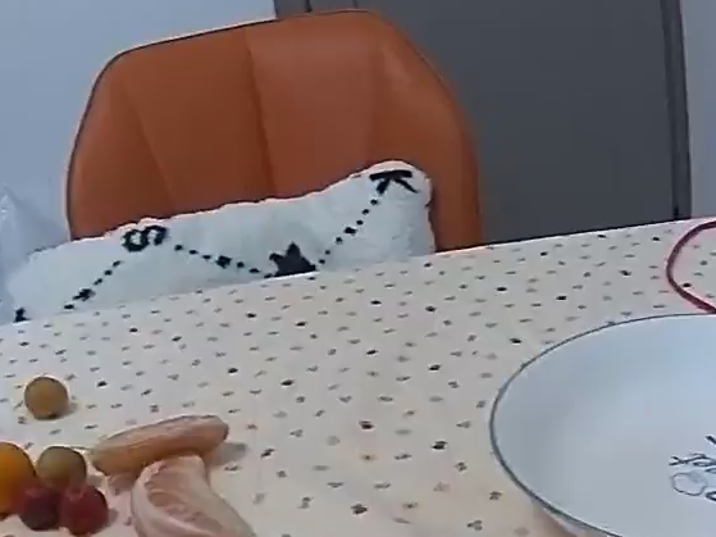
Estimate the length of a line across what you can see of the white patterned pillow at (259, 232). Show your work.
Physical span ≈ 47.0 cm
Endpoints: (13, 274), (430, 204)
Span in pixels = √((430 - 13)² + (274 - 204)²) = 423 px
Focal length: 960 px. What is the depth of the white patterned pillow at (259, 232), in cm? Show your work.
Distance from the camera = focal length × physical span / span in pixels = 960 × 47.0 / 423 = 106.7 cm
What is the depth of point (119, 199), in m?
1.082
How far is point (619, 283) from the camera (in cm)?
62.0
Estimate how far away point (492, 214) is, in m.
2.107
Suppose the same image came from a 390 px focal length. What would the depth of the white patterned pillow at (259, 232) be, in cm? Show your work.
Distance from the camera = focal length × physical span / span in pixels = 390 × 47.0 / 423 = 43.3 cm
